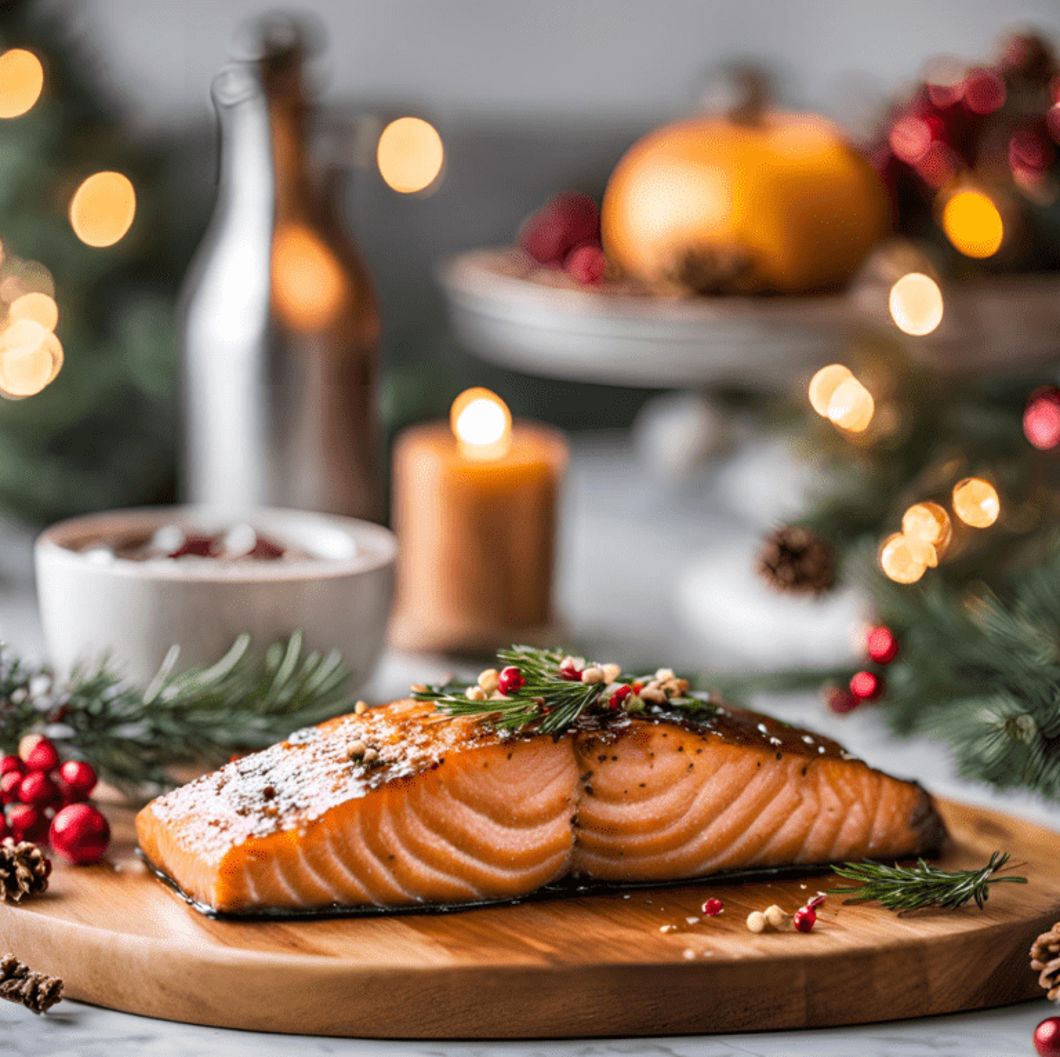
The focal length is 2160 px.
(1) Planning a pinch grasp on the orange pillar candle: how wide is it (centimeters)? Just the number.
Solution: 6.3
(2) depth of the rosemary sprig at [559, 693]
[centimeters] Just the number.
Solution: 59.3
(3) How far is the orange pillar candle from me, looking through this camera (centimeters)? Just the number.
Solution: 83.7
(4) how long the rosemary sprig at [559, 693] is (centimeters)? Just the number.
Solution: 8.2
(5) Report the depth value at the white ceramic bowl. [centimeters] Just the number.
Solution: 67.6
